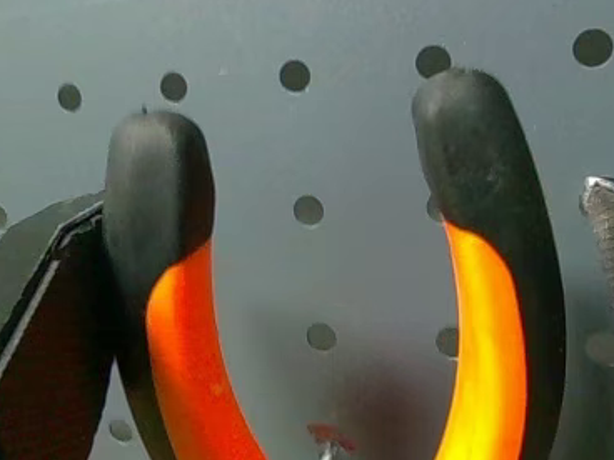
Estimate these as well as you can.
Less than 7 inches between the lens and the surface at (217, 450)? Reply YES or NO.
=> YES
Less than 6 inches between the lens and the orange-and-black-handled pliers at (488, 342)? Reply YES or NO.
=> YES
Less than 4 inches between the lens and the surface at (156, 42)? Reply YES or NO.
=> NO
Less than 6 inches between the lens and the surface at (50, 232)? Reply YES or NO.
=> YES
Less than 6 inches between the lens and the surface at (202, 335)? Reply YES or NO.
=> YES
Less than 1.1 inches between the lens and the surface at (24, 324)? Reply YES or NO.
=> NO
